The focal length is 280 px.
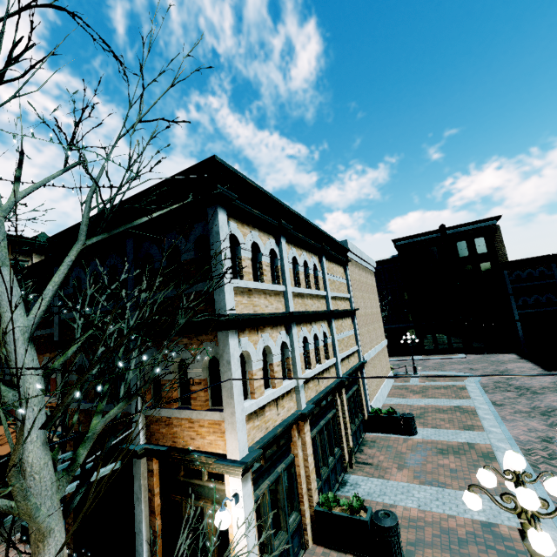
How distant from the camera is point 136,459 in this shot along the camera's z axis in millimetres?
6832

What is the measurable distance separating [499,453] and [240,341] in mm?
11680

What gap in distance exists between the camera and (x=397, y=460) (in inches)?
440

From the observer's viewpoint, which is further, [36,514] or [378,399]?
[378,399]

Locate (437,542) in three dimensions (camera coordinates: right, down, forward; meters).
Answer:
(4.05, 6.74, 7.11)

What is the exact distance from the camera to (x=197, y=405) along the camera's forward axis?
6254mm

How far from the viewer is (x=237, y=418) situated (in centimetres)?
557

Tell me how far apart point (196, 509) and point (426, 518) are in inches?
256

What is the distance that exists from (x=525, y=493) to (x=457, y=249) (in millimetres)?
35821

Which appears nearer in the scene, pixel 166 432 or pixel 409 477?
pixel 166 432

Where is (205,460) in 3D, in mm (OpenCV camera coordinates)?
(-1510, 3787, 5785)

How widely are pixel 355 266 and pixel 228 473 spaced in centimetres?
1541

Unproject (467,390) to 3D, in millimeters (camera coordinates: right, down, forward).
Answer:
(12808, 7567, 18844)

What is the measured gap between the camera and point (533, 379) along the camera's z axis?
66.0 ft

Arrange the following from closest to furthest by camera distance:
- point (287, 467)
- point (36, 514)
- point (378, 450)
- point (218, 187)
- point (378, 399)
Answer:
point (36, 514), point (218, 187), point (287, 467), point (378, 450), point (378, 399)

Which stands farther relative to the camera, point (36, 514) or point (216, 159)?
point (216, 159)

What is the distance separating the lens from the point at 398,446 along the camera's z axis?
12352mm

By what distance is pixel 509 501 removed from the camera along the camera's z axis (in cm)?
399

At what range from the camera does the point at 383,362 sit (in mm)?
21438

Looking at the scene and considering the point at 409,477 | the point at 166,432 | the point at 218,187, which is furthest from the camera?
the point at 409,477

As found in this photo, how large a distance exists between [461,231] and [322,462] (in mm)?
33836

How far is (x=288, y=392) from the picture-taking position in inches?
310

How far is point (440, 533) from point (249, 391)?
21.4 feet
